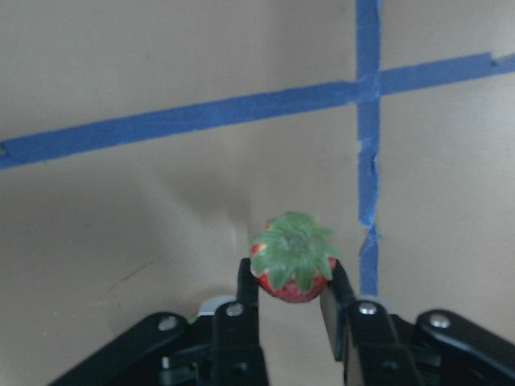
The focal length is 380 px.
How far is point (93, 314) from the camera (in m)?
0.164
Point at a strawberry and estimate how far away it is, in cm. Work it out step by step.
Location: (292, 260)
Edges: (264, 231), (326, 283)
Apparent span = √((326 - 264)² + (283 - 231)²) = 81 px
True span ≈ 2.9 cm
Distance = focal length × true span / apparent span = 380 × 2.9 / 81 = 13.6 cm
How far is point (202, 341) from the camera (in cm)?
9.9
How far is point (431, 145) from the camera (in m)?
0.165
